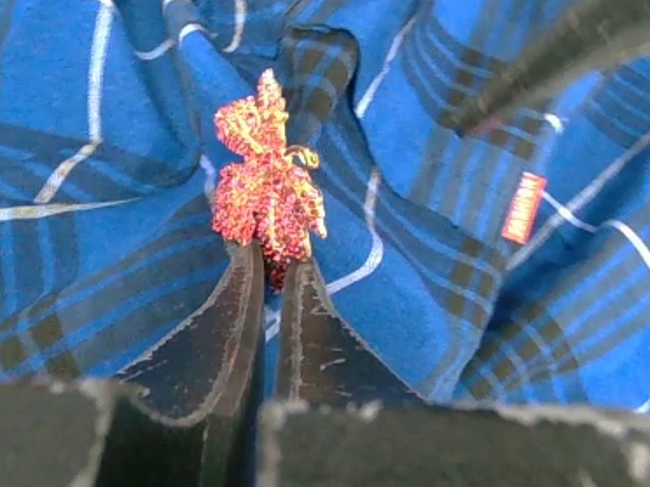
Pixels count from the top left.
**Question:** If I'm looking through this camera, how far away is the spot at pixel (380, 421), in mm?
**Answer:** 34

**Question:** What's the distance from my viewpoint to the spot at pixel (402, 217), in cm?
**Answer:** 20.4

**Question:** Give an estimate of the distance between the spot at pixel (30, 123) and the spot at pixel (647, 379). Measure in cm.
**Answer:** 23.3

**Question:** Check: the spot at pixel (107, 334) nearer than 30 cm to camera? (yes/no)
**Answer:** yes

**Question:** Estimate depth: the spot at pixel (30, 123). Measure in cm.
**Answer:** 21.1

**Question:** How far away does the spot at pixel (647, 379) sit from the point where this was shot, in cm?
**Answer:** 25.6

